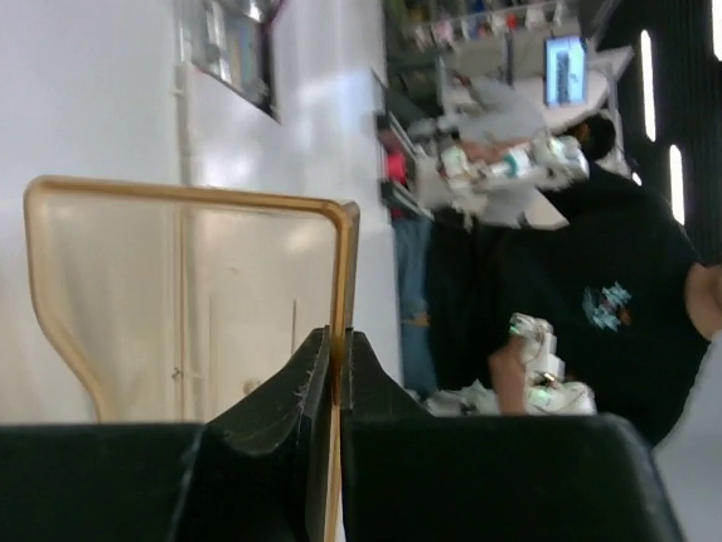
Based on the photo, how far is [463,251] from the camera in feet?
3.37

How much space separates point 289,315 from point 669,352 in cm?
99.1

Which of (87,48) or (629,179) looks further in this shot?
(629,179)

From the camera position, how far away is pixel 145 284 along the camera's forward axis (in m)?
0.18

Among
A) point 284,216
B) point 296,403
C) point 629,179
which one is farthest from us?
point 629,179

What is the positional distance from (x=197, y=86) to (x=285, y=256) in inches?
7.13

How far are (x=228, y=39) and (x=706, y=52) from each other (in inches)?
156.74

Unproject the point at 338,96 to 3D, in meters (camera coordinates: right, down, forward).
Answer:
(-0.028, -0.211, 0.600)

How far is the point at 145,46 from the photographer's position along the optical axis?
0.855ft

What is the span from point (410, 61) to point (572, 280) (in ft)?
8.90

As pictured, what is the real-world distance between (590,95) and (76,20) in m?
3.33

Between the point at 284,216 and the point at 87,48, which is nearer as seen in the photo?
the point at 284,216

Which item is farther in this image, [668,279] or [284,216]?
[668,279]

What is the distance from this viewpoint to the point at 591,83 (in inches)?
119.09

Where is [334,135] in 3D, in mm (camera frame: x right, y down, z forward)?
(-31, -156, 573)

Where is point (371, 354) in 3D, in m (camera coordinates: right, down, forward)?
(0.002, 0.020, 0.120)

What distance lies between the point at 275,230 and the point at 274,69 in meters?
0.29

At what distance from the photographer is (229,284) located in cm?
17.8

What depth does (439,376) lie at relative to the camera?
101.9 cm

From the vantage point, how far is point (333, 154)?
564 millimetres

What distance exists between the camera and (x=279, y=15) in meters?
0.42

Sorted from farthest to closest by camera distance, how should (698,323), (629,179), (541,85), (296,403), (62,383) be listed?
(541,85) → (629,179) → (698,323) → (62,383) → (296,403)

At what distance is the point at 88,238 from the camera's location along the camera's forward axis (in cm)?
17.8
